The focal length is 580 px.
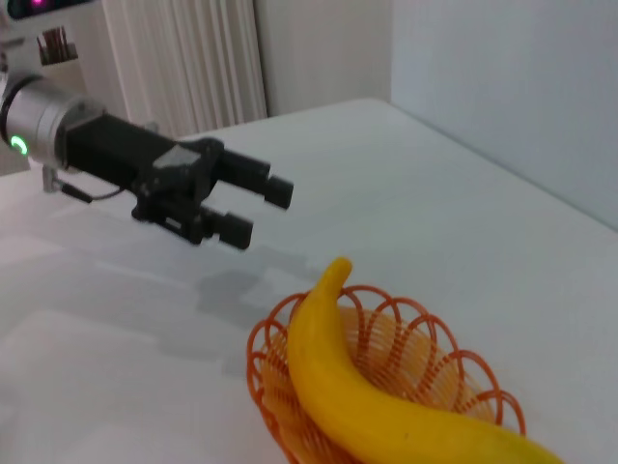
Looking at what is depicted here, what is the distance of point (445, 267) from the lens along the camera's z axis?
18.94 inches

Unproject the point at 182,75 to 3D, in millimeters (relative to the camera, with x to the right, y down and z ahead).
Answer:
(-338, -403, 1510)

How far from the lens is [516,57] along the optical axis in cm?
57.0

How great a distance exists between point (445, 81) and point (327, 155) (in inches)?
6.31

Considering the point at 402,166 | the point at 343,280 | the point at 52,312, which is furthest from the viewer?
the point at 402,166

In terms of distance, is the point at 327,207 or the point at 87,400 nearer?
the point at 87,400

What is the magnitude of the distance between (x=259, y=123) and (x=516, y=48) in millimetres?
347

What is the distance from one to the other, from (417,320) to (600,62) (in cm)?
28.4

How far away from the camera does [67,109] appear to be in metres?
0.395

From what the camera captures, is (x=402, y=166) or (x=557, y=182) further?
(x=402, y=166)

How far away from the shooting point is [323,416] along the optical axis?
311mm

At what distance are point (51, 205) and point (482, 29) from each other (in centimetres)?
48.6

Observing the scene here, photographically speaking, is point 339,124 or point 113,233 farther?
point 339,124

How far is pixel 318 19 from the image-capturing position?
1182mm

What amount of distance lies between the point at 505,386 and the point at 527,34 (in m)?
0.343

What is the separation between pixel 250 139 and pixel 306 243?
0.855ft

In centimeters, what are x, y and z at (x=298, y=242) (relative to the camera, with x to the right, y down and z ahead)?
(-1.4, 0.9, 52.9)

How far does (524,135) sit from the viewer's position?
58.6 centimetres

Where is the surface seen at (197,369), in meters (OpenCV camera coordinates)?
(-0.080, 0.094, 0.401)

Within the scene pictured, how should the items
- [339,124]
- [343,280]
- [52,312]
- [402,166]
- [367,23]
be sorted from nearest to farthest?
1. [343,280]
2. [52,312]
3. [402,166]
4. [339,124]
5. [367,23]

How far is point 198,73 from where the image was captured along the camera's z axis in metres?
1.513

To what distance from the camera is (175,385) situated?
0.391 metres

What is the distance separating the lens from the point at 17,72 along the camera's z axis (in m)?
0.398
